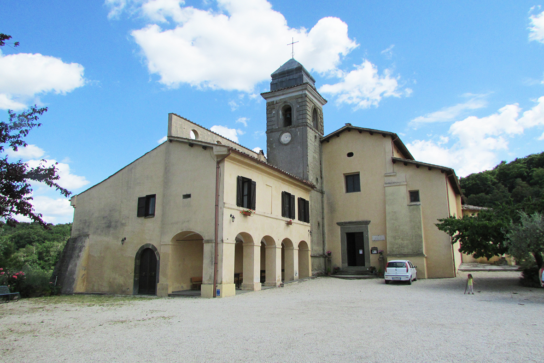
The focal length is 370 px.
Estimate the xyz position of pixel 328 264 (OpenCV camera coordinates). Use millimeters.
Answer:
(3524, 5129, 23094)

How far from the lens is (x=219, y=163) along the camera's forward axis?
49.4 ft

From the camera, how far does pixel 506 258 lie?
26500 millimetres

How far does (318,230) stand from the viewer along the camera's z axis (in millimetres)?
23125

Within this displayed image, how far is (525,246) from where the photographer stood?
13.4 meters

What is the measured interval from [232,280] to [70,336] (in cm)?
753

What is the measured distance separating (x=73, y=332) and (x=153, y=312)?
2.87 m

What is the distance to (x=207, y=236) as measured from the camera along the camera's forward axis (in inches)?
576

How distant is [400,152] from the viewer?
82.9 ft

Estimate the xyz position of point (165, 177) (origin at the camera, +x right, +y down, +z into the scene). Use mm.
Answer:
(-4817, -166, 16734)

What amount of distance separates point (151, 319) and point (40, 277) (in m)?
10.4

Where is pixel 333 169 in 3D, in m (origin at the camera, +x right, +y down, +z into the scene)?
(4.02, -0.78, 24.17)

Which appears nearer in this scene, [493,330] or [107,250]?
[493,330]

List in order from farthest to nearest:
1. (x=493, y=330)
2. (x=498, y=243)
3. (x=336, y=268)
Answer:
(x=336, y=268), (x=498, y=243), (x=493, y=330)

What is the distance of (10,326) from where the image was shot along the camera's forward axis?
29.4 feet

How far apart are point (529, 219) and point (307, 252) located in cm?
1088

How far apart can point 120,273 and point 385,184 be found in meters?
15.2

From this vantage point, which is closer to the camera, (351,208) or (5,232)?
(351,208)

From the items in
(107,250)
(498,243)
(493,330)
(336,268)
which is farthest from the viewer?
(336,268)

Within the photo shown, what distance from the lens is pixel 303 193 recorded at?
2162 centimetres

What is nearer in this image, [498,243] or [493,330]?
[493,330]

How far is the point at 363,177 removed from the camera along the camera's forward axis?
23.0 m

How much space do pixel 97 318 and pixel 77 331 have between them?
1.90m
